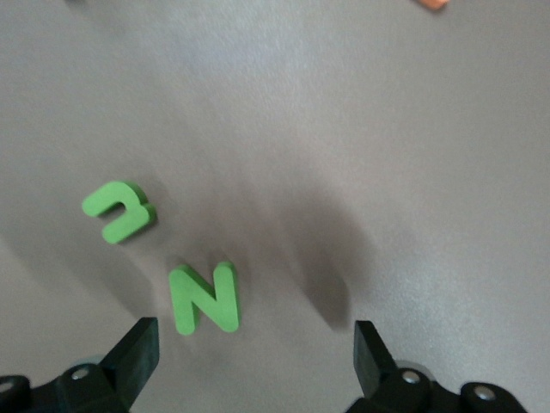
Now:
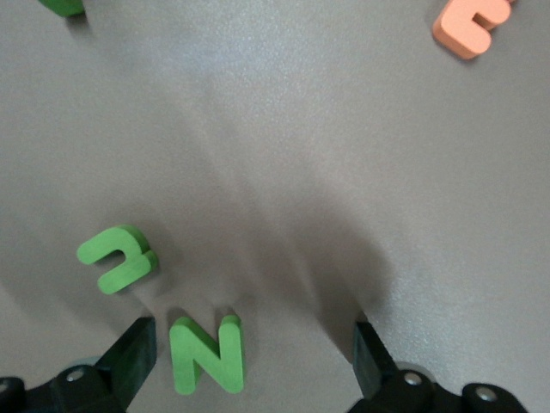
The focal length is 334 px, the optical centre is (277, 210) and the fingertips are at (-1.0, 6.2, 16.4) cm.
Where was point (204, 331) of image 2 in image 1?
[201, 276]
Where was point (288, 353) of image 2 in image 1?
[278, 304]
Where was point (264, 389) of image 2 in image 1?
[258, 330]
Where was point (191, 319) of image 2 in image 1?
[188, 266]
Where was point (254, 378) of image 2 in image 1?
[249, 319]
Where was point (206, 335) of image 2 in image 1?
[203, 280]
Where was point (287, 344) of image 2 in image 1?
[277, 298]
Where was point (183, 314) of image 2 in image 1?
[181, 261]
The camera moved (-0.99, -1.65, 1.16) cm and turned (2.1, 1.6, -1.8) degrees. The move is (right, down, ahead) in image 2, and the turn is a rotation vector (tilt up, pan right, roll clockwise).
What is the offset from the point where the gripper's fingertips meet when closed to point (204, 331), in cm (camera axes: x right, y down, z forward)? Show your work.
Same point in image 1: (201, 276)
Lens distortion: small
Corrected for the turn = (201, 276) rotated by (-2.1, -1.6, 1.8) degrees = (188, 287)
Disparity in y = 287 − 331 = -44 px
Pixels from centre = 287 − 210 = 77 px
Depth = (focal length × move down − pixels from centre × move ahead) / disparity = (334 × (-1.65) − 77 × 1.16) / (-44) = (-551.1 − 89.32) / (-44) = -640.42 / (-44) = 14.6 cm
Right of the camera = (x − centre x) × depth / focal length = (204 − 277) × 14.6 / 334 = -3.2 cm
Down from the camera = (y − centre y) × depth / focal length = (331 − 210) × 14.6 / 334 = 5.3 cm
Offset = (right, down, depth) − fingertips = (-3.2, 5.3, 14.6) − (-1.0, 6.2, 16.4) = (-2.2, -0.9, -1.8) cm
Between the fingers? maybe
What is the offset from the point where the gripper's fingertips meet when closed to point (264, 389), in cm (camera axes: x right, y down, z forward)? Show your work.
Same point in image 1: (258, 330)
Lens distortion: small
Corrected for the turn = (258, 330) rotated by (-2.1, -1.6, 1.8) degrees = (244, 343)
Disparity in y = 343 − 389 = -46 px
Pixels from centre = 343 − 210 = 133 px
Depth = (focal length × move down − pixels from centre × move ahead) / disparity = (334 × (-1.65) − 133 × 1.16) / (-46) = (-551.1 − 154.28) / (-46) = -705.38 / (-46) = 15.3 cm
Right of the camera = (x − centre x) × depth / focal length = (264 − 277) × 15.3 / 334 = -0.6 cm
Down from the camera = (y − centre y) × depth / focal length = (389 − 210) × 15.3 / 334 = 8.2 cm
Offset = (right, down, depth) − fingertips = (-0.6, 8.2, 15.3) − (-1.0, 6.2, 16.4) = (0.4, 2.0, -1.1) cm
Between the fingers? no
